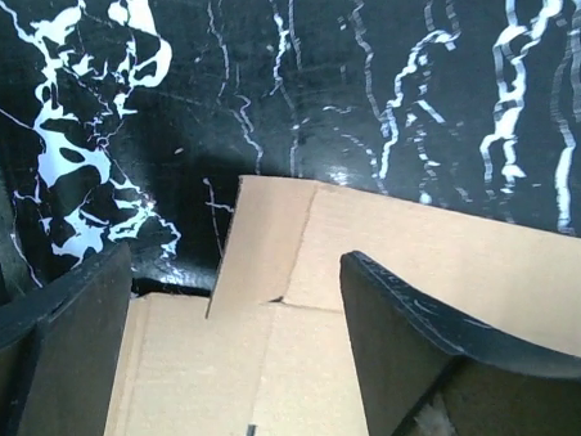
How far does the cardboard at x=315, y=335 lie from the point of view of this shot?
24.6 cm
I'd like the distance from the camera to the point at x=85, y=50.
18.6 cm
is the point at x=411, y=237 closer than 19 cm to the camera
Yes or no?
no
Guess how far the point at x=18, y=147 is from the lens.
18.2 cm
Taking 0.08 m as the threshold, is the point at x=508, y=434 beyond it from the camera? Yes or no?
no
